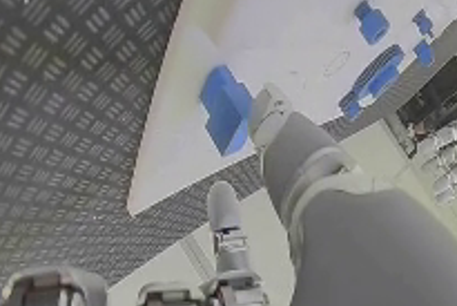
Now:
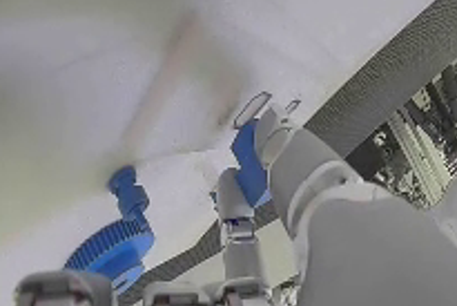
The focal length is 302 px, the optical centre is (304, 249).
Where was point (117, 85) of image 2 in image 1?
out of view
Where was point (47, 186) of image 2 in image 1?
[411, 2]
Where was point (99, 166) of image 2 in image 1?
[420, 2]
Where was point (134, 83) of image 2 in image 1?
out of view
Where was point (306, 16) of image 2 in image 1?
out of view
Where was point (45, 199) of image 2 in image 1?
[405, 9]
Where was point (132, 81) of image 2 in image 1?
out of view
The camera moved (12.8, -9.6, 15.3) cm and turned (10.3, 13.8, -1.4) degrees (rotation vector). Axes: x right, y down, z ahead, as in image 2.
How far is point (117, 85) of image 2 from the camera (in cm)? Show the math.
Match in image 1: out of view, so can't triangulate
Depth ≈ 7.9 cm
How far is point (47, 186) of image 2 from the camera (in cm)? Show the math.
Match in image 1: (411, 2)
Lens distortion: too large to triangulate
Depth ≈ 8.5 cm
